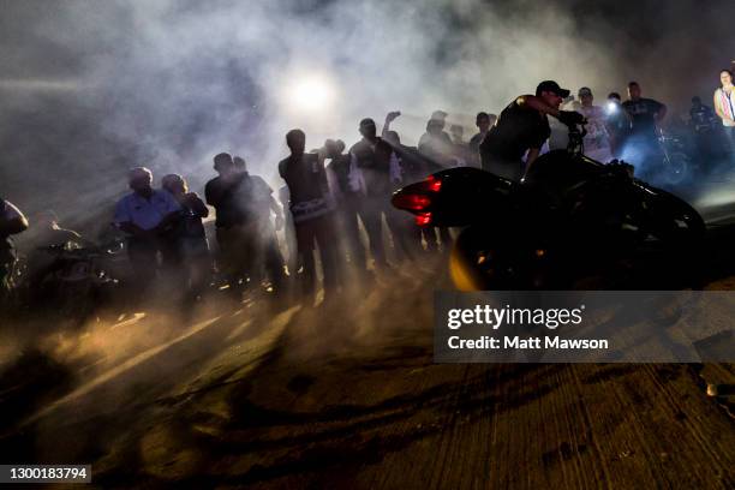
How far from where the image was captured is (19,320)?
17.3 feet

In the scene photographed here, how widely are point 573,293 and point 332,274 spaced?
10.5ft

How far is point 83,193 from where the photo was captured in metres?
15.9

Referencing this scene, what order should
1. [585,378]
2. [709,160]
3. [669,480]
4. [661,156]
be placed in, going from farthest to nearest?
1. [709,160]
2. [661,156]
3. [585,378]
4. [669,480]

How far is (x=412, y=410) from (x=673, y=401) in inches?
47.3

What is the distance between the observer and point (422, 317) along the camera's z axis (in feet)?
13.7

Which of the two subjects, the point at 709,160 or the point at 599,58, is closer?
the point at 709,160

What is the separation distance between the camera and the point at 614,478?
1.65m

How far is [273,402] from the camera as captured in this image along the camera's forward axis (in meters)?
2.76

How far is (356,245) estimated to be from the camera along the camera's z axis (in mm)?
6664

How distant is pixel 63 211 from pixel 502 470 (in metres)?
15.9

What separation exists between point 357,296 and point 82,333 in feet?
11.1

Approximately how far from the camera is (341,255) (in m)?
6.60

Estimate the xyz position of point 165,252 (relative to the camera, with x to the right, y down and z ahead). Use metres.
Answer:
(-2.78, 0.11, 6.32)

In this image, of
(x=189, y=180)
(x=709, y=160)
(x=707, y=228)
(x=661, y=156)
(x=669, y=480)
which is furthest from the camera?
(x=189, y=180)

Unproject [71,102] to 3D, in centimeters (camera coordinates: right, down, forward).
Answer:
(-1016, -488, 1579)

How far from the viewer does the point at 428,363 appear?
303cm

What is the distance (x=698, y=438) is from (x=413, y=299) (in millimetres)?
3214

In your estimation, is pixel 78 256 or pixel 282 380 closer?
pixel 282 380

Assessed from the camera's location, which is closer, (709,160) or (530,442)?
(530,442)

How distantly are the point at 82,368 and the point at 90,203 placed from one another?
44.0ft

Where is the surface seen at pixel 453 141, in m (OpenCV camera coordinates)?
(1.74, -2.10, 9.30)

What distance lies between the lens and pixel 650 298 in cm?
343
